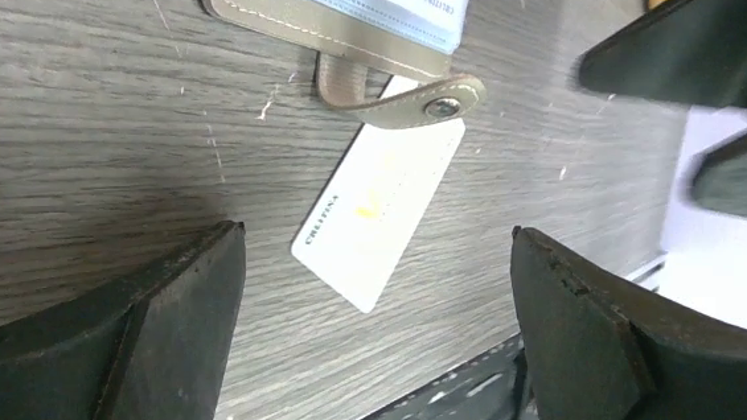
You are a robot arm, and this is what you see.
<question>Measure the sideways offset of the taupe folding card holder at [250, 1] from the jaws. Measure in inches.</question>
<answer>1.1 inches left</answer>
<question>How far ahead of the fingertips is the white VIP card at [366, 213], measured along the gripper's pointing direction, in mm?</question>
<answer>roughly 34 millimetres</answer>
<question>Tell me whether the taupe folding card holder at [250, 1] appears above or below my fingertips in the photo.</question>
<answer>above</answer>
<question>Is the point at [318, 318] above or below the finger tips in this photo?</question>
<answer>below</answer>
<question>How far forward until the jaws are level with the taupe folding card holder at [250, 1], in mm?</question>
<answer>roughly 35 millimetres</answer>
